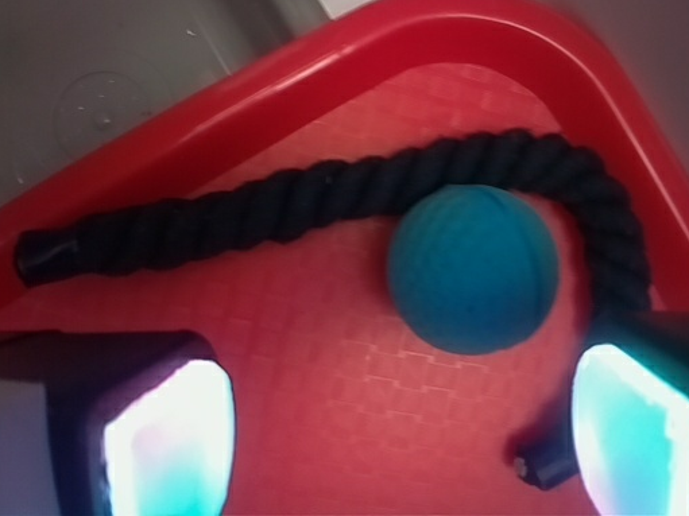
How wide should I open the fingers to get around the blue ball?
1. 40 millimeters
2. 4 millimeters
3. 8 millimeters
4. 18 millimeters
1

